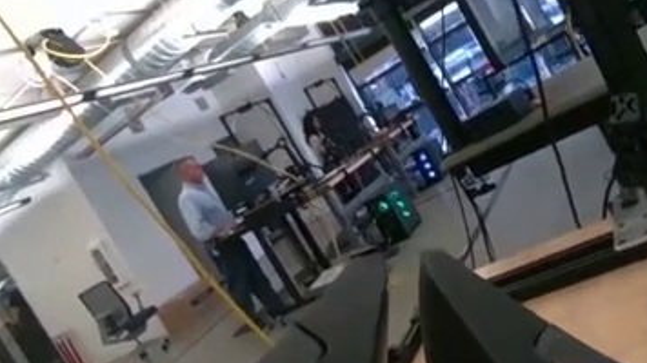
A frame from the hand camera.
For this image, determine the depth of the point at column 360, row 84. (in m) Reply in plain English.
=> I'd say 5.63 m.
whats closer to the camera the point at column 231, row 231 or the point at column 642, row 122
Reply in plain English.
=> The point at column 642, row 122 is the nearer one.
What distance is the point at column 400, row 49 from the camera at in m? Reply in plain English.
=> 1.27 m or so.
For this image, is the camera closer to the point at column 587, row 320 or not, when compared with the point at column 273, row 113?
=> Yes
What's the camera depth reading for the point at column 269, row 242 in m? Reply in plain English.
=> About 5.06 m.
